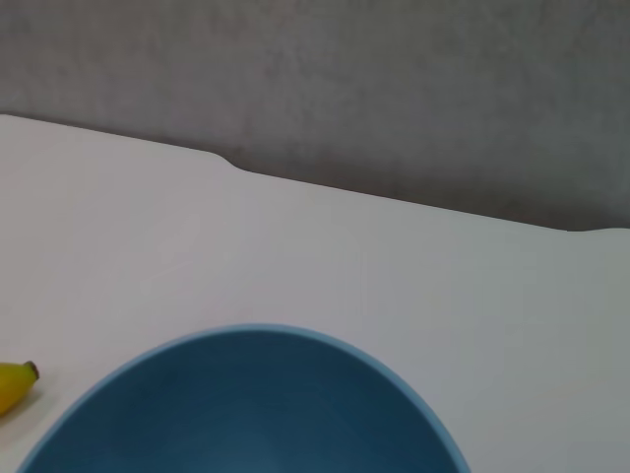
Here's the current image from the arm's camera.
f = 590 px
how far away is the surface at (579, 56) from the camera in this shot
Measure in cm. Roughly 46 centimeters.
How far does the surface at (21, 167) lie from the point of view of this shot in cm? Roughly 61 centimeters.
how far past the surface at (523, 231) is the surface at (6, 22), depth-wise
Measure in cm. Roughly 16 centimeters.
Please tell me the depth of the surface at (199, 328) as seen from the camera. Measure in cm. Roughly 41 centimeters.
